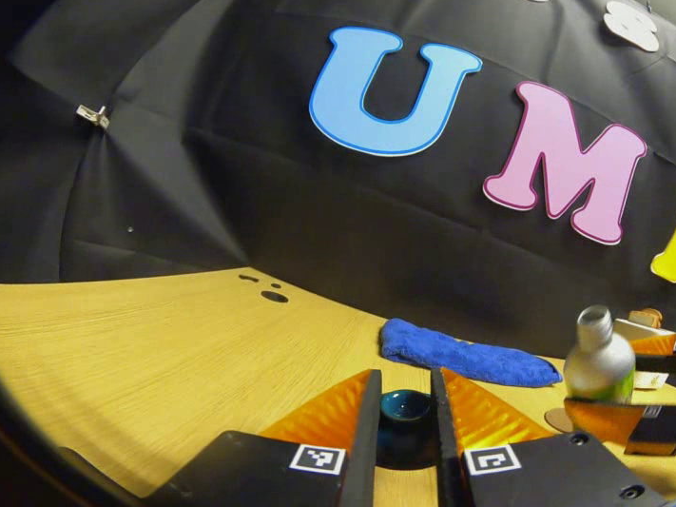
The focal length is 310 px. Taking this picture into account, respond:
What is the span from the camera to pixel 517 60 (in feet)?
1.52

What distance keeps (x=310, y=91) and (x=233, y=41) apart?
0.31 meters

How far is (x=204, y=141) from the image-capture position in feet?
2.00

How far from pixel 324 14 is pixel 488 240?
0.72 meters

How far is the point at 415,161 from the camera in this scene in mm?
541

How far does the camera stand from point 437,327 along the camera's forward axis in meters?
0.59

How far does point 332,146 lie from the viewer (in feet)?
1.86

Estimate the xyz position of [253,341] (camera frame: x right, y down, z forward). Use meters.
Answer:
(-0.111, 0.125, 0.361)

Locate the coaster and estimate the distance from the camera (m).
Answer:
(557, 419), 0.266 m

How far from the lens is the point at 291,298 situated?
605mm

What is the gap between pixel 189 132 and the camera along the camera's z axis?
600mm

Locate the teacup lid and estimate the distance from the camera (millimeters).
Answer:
(406,408), 122 millimeters

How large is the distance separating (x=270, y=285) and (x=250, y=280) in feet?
0.15

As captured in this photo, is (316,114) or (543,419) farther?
(316,114)

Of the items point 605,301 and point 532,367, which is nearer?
point 532,367

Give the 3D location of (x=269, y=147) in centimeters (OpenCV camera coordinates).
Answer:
(-15.2, -24.4, 59.4)

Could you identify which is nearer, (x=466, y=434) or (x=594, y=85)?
(x=466, y=434)

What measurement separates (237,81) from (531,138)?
2.201ft

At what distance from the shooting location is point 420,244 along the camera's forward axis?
0.57 m
